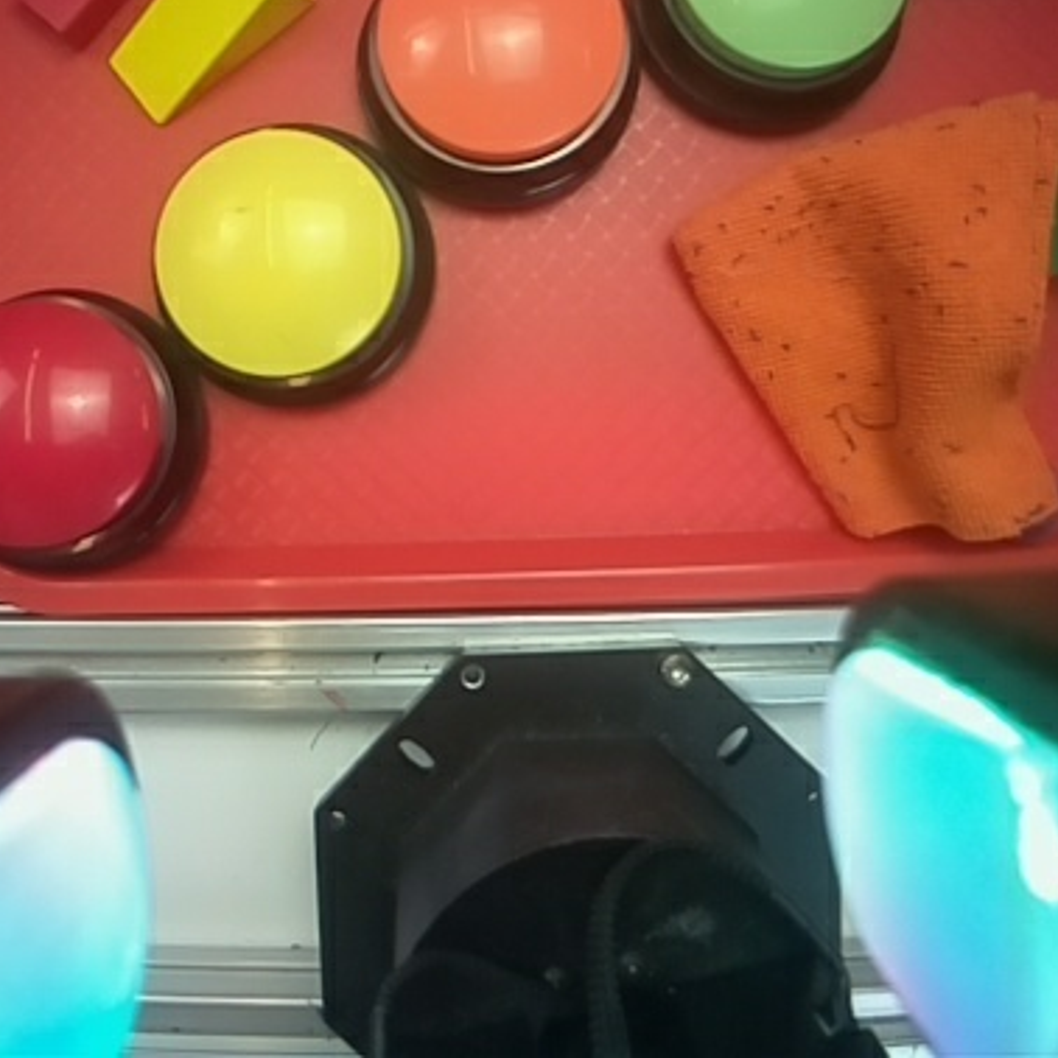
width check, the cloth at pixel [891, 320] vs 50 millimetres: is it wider Yes
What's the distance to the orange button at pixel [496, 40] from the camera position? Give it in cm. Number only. 26.1
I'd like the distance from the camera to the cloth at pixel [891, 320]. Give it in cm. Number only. 26.0
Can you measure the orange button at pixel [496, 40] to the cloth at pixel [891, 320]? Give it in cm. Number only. 13.8
